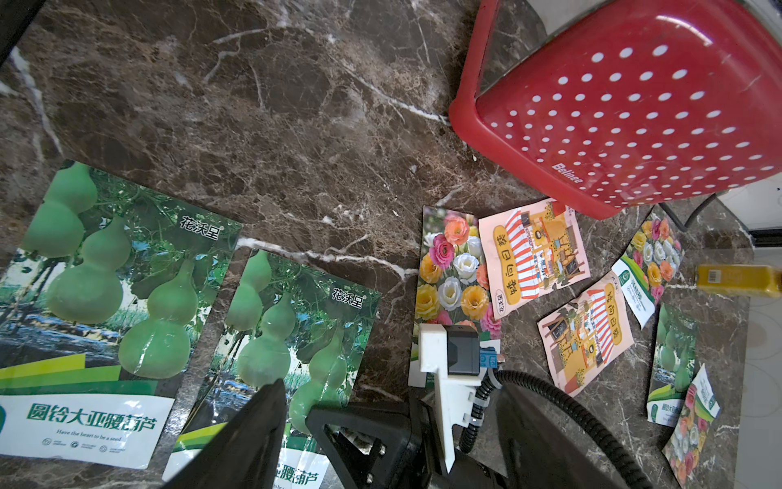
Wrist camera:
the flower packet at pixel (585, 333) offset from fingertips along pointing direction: 21.9 centimetres
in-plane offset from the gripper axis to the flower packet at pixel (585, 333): right 26.9 centimetres, down 18.2 centimetres
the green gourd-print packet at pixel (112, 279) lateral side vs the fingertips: left
